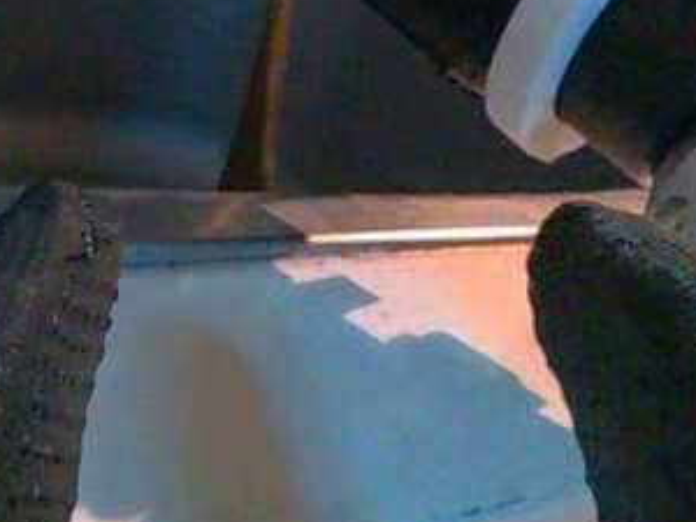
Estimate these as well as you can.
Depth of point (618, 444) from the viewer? About 0.084 metres.
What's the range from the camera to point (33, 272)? About 0.079 metres.
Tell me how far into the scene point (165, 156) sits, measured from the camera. About 0.582 metres.
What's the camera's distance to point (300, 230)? About 0.171 metres.
